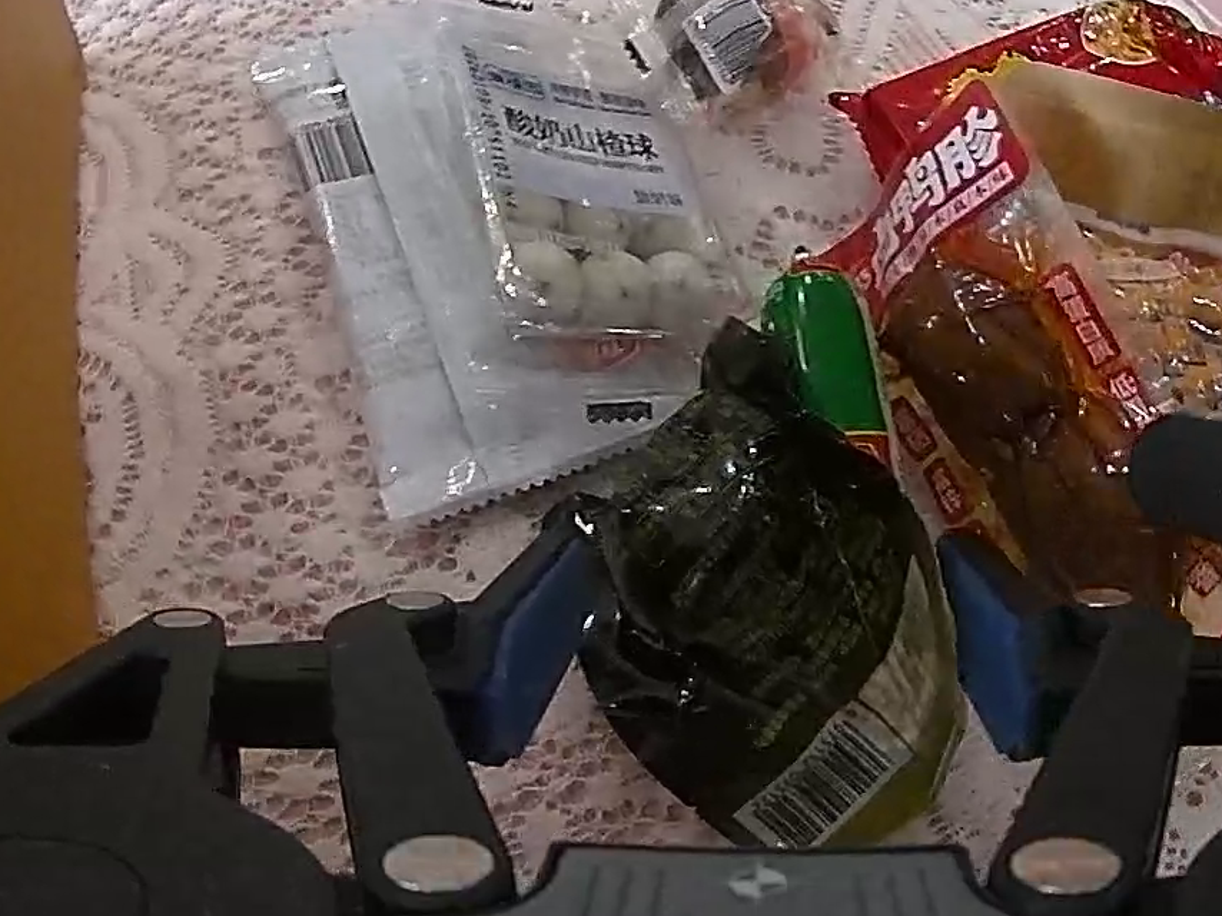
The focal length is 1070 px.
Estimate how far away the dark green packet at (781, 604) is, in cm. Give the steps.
Actual size ≈ 6.3 cm
Endpoints: (624, 740), (905, 498)
Size in pixels = √((905 − 624)² + (740 − 498)²) = 371 px
Depth = focal length × actual size / size in pixels = 1070 × 6.3 / 371 = 18.2 cm
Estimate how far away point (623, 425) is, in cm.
21.1
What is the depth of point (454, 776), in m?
0.071
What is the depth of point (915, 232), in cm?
21.9
